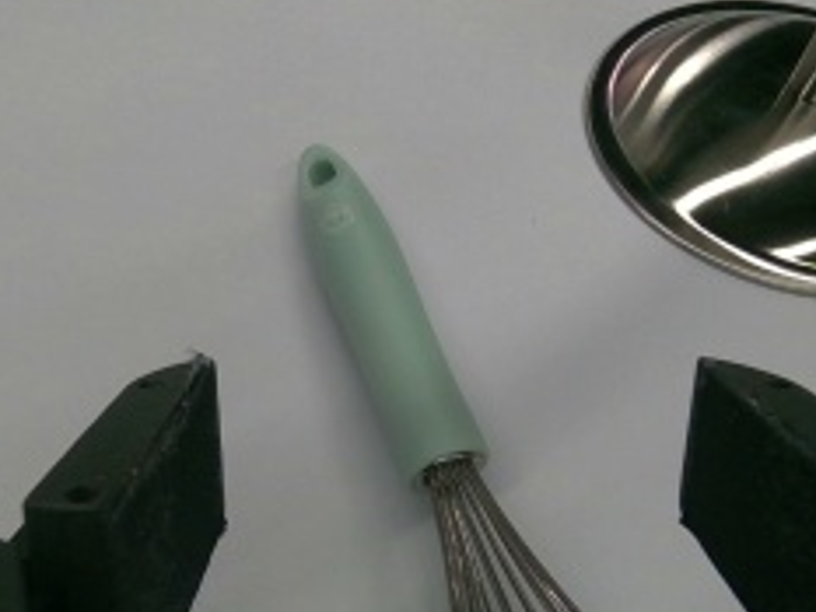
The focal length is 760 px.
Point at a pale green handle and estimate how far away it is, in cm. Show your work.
Location: (362, 271)
Opposite edges: (342, 324), (413, 294)
Apparent size = sqrt((413 - 342)**2 + (324 - 294)**2) = 77 px
Real size ~ 2.2 cm
Distance from the camera = focal length * real size / apparent size = 760 * 2.2 / 77 = 21.7 cm
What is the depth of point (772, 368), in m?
0.225
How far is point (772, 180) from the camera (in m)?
0.255
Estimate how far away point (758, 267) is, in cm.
24.1
